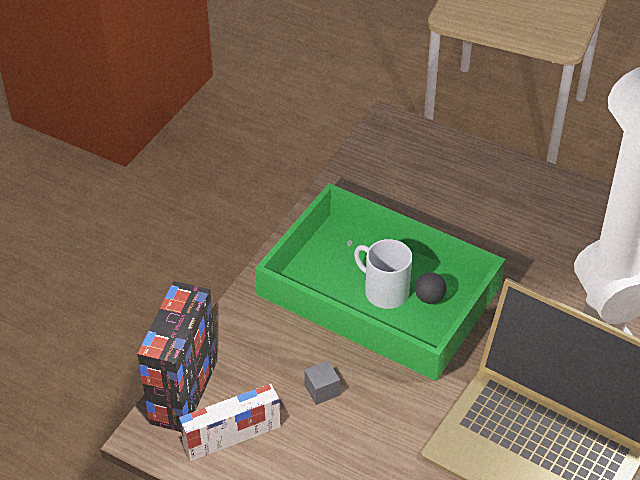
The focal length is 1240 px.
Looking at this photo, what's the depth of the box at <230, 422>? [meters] 2.04 metres.
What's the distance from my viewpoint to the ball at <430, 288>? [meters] 2.26 metres.
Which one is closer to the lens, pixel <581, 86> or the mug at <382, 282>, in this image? The mug at <382, 282>.
